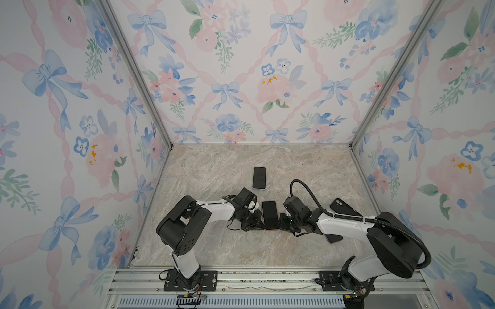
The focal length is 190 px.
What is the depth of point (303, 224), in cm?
68.4
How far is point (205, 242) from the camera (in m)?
0.85
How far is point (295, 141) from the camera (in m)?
1.26
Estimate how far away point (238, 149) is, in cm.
121.2
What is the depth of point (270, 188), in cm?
103.0
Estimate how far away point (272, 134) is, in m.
1.22
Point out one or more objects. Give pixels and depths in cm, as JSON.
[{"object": "black phone", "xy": [259, 175], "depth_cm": 107.3}]
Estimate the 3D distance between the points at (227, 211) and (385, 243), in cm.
45.2
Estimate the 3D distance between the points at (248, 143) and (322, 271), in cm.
80.9
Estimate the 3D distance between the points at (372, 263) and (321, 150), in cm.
76.9
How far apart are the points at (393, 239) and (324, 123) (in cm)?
79.0
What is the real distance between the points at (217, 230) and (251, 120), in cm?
63.5
